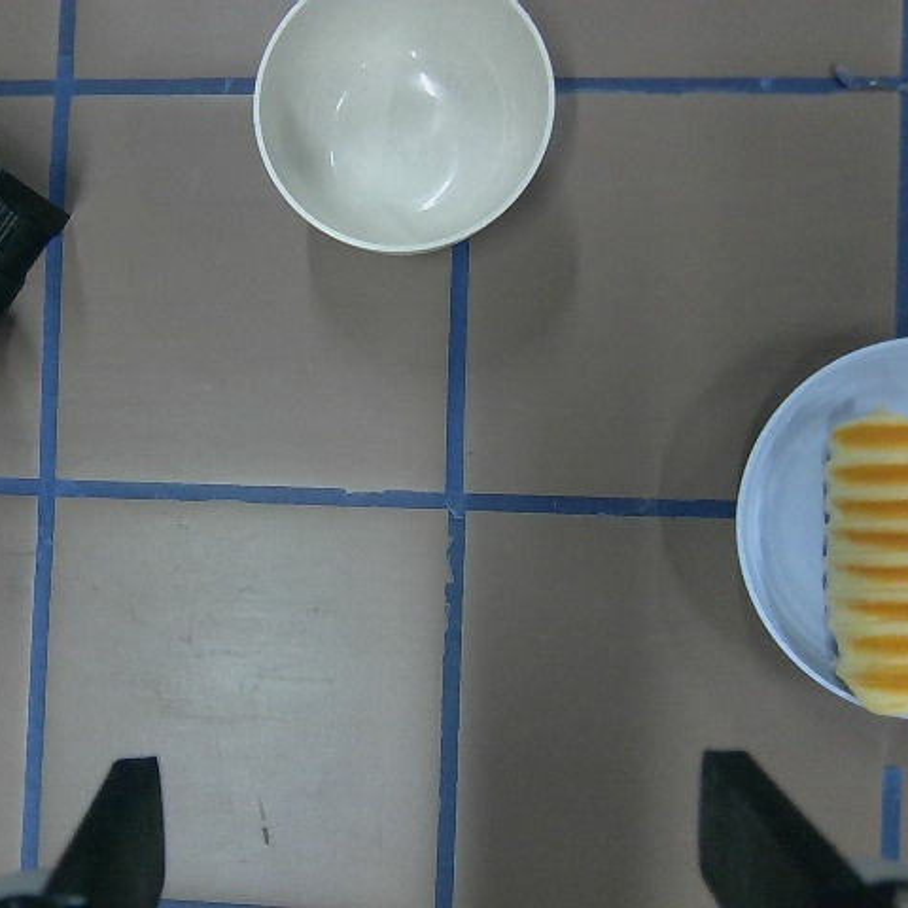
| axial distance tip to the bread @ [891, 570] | 27.3 cm. |
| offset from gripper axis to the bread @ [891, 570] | Right 25.0 cm; down 2.9 cm. |
